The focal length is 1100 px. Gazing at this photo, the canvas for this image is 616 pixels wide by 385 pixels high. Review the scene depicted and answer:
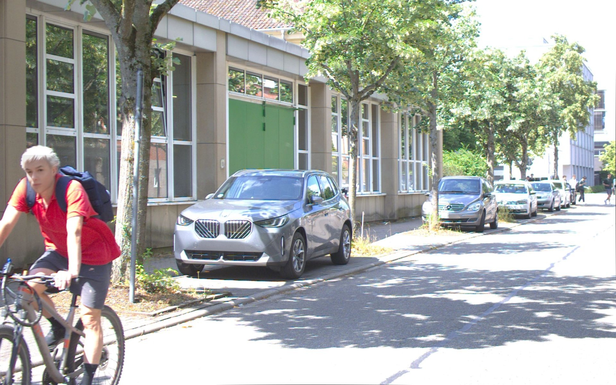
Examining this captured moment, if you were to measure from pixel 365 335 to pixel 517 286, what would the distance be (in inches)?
209

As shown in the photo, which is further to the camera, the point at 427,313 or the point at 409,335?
the point at 427,313

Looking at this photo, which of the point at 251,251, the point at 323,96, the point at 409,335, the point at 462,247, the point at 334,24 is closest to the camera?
the point at 409,335

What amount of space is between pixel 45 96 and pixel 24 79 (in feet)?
4.79

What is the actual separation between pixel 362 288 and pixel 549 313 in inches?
152

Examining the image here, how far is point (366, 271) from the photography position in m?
18.4

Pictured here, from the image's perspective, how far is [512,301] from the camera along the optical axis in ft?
44.7

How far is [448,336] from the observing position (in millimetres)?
10491

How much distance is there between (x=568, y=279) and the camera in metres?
16.5

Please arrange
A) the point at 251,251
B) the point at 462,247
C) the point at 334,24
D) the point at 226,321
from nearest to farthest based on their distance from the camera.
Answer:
the point at 226,321 < the point at 251,251 < the point at 334,24 < the point at 462,247

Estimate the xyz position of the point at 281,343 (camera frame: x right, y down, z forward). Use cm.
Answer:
(-23, 145, 1038)

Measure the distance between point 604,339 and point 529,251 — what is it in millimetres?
12628

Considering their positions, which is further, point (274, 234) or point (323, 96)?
point (323, 96)

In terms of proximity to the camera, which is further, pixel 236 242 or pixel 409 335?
pixel 236 242

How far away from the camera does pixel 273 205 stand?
665 inches

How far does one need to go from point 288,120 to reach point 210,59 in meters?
5.44

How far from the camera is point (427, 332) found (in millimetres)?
10921

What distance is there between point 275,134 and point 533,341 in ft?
56.7

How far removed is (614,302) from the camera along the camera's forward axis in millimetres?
13569

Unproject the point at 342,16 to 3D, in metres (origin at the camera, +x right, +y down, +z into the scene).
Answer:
(0.68, -3.20, 20.61)

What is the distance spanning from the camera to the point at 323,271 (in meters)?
18.1

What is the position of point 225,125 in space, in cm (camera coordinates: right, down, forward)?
(-168, -131, 2304)

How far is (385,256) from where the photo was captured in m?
21.1
